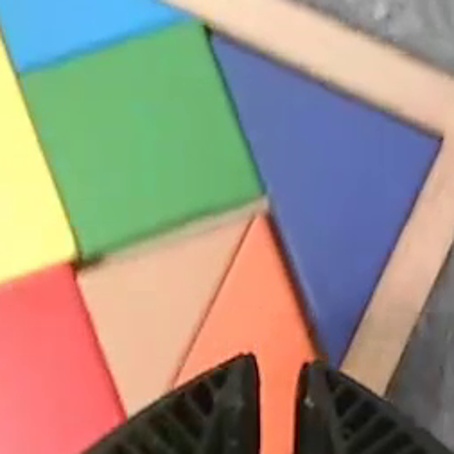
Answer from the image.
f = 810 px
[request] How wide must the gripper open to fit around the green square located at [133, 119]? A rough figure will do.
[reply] For the green square located at [133, 119], the width is 4 centimetres.
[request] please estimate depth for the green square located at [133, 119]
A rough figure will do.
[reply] The camera sees the green square located at [133, 119] at a depth of 15 centimetres.
